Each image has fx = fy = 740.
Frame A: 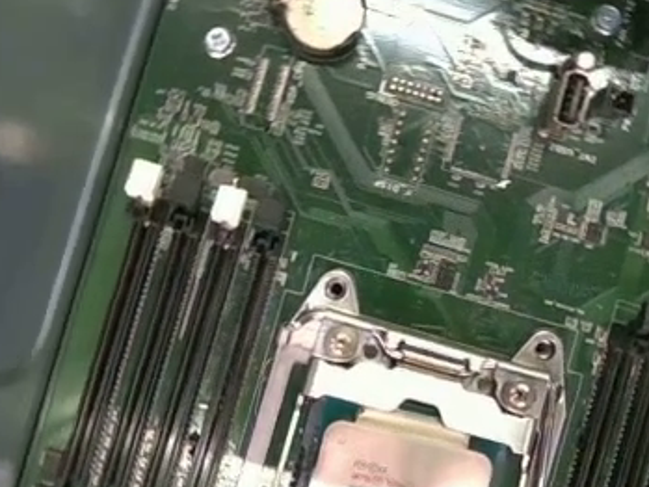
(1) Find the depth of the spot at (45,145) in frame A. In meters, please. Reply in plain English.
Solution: The spot at (45,145) in frame A appears at a camera distance of 0.157 m.
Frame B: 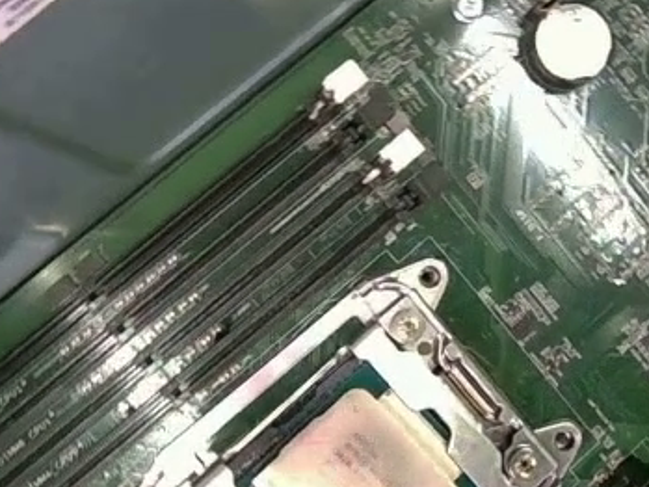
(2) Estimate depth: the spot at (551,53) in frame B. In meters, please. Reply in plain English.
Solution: From the look of it, the spot at (551,53) in frame B is 0.182 m from the camera.
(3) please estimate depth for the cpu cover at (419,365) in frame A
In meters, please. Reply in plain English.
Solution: The camera is separated from the cpu cover at (419,365) in frame A by 0.183 m.
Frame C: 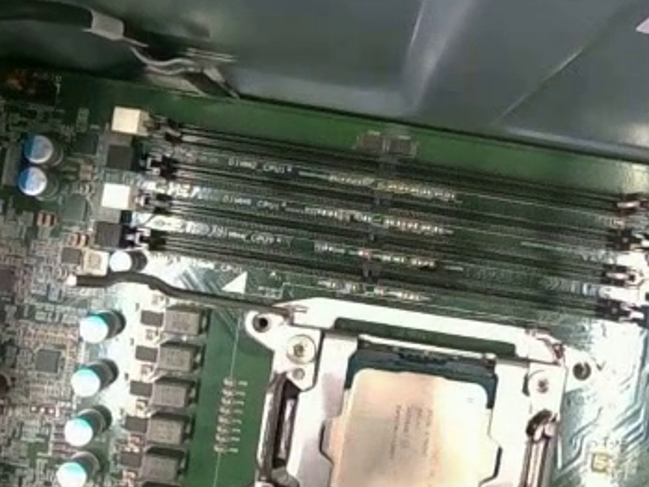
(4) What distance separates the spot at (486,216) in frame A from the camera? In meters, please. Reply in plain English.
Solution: Along the camera's viewing axis, the spot at (486,216) in frame A is 0.188 m out.
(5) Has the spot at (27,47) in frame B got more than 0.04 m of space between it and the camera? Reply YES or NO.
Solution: YES
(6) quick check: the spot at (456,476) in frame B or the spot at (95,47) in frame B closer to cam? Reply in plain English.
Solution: For the spot at (456,476) in frame B versus the spot at (95,47) in frame B, closer to the camera is the spot at (95,47) in frame B.
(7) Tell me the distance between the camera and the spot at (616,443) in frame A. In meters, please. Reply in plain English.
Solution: Along the camera's viewing axis, the spot at (616,443) in frame A is 0.184 m out.
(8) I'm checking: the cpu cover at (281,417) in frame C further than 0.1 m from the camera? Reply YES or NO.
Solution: YES
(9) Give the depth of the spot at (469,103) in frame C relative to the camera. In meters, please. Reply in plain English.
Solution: The depth of the spot at (469,103) in frame C is 0.183 m.
